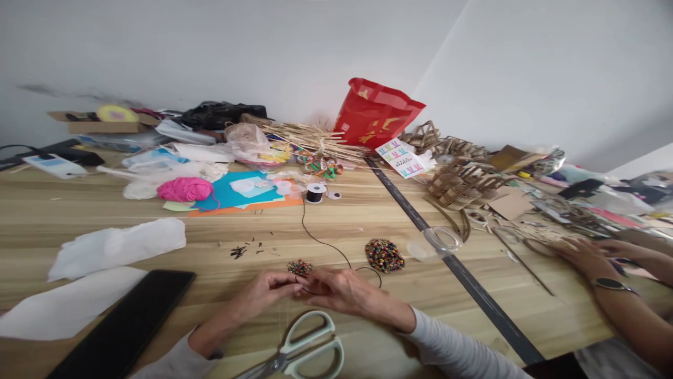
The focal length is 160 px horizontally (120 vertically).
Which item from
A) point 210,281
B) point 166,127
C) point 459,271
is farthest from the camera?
point 166,127

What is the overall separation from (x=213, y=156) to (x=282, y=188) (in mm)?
329

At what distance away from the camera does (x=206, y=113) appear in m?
0.58

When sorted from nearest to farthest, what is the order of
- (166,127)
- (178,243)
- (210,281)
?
(210,281) < (178,243) < (166,127)

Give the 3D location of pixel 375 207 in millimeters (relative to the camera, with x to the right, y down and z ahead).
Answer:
(161, 68, 575)

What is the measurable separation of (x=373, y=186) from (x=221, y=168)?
1.934 ft

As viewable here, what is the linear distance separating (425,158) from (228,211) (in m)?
1.01

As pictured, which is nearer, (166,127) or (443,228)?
(443,228)

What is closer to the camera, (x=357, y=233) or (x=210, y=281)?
(x=210, y=281)

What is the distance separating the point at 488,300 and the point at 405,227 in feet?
0.85

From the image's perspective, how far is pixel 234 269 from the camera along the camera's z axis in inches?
12.97

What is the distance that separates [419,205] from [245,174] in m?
0.68

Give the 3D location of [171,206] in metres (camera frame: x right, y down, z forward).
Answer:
(-0.410, 0.046, 0.423)

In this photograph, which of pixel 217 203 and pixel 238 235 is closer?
pixel 238 235

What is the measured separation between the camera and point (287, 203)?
513mm

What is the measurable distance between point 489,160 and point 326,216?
155.7cm

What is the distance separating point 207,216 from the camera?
425mm

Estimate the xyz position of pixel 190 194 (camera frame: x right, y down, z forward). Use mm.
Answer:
(-367, 5, 429)

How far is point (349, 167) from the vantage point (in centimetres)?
79.5

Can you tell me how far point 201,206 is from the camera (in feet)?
1.47

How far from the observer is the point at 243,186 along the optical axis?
0.53 meters

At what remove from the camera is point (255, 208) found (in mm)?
478

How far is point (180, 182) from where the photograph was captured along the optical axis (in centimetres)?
42.4
